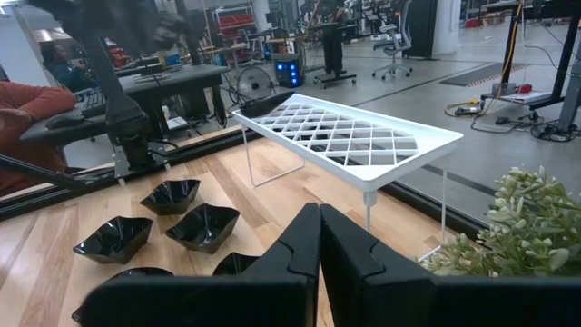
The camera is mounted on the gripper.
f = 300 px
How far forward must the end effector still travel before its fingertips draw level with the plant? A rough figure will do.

2 cm

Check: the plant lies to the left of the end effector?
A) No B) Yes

A

